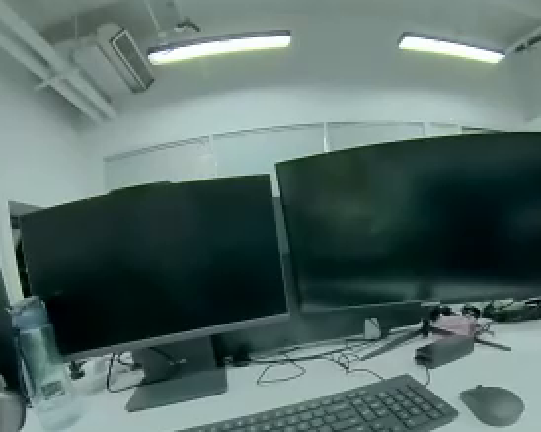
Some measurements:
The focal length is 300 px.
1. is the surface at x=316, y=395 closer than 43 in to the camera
Yes
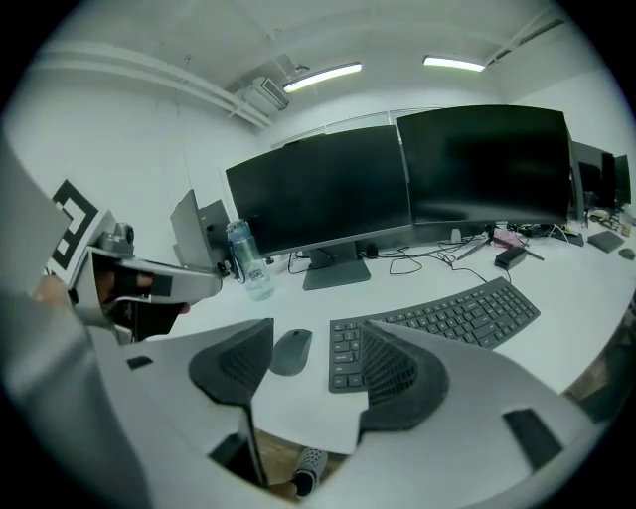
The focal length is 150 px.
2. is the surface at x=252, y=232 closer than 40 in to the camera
Yes
